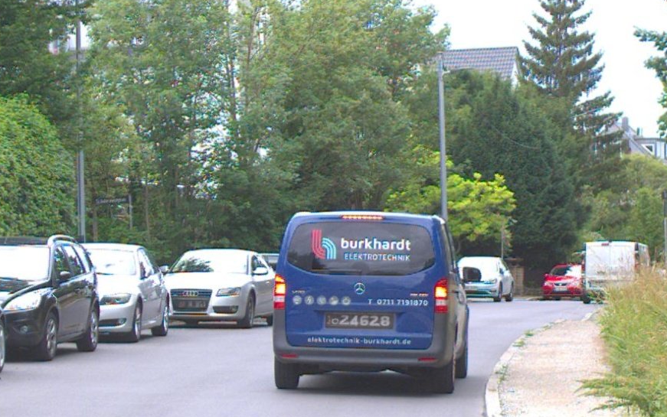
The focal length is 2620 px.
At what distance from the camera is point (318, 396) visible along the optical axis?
86.0 feet

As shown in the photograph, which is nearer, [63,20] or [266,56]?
[63,20]

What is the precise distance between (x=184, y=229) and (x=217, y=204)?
1.33 m

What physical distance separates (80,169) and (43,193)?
8.30ft

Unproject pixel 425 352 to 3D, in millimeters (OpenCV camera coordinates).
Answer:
(910, 1420, 26084)

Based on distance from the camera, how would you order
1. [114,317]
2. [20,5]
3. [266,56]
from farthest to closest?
[266,56]
[20,5]
[114,317]

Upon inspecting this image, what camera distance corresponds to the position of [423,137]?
79.4 metres

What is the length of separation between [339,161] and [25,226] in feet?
115

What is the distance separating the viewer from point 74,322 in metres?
32.3

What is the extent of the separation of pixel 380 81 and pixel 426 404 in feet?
173

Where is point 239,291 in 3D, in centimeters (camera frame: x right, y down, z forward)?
(-163, 143, 4521)

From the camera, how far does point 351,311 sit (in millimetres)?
26106

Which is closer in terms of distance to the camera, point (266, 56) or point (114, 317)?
point (114, 317)

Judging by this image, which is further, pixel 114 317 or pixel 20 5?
pixel 20 5

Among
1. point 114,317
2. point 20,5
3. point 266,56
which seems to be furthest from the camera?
point 266,56

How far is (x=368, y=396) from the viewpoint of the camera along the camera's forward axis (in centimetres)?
2655

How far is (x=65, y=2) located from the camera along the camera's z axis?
47.9m

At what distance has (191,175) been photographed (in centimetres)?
7425

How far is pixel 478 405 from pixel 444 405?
1.12 ft

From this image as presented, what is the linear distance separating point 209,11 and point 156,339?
36.9 meters

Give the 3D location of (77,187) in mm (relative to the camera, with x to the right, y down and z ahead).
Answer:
(-4600, -389, 47087)

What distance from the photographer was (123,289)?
37.1 m

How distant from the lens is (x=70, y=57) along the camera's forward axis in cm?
4792
